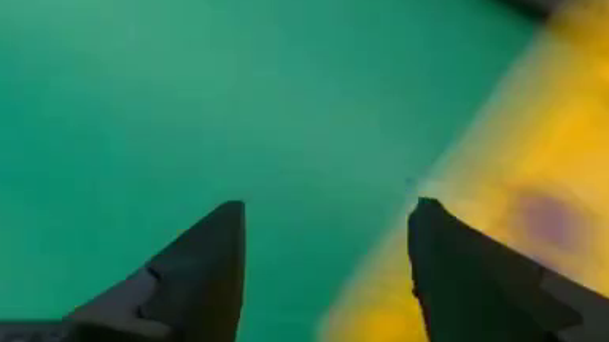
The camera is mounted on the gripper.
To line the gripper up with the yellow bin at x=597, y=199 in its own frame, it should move 0.117 m right and 0.042 m down.
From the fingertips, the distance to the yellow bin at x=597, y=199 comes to 0.152 m.
